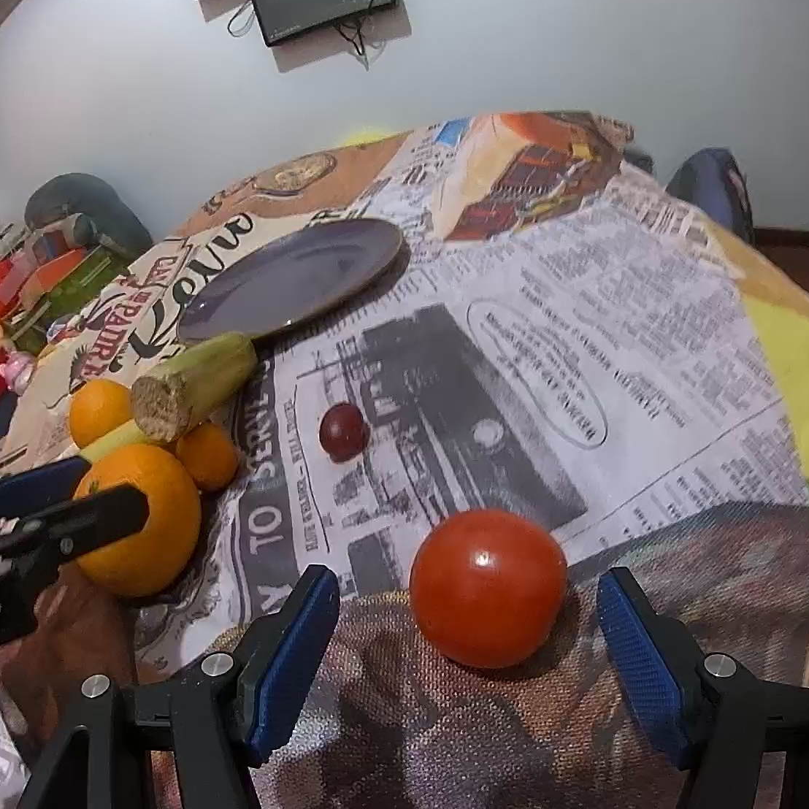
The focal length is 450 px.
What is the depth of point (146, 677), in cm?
12.1
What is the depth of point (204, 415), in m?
0.188
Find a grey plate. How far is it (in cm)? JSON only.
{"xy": [297, 277], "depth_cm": 33.1}
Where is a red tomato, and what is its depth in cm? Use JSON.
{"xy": [488, 577], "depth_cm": 11.4}
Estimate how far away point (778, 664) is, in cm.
10.9
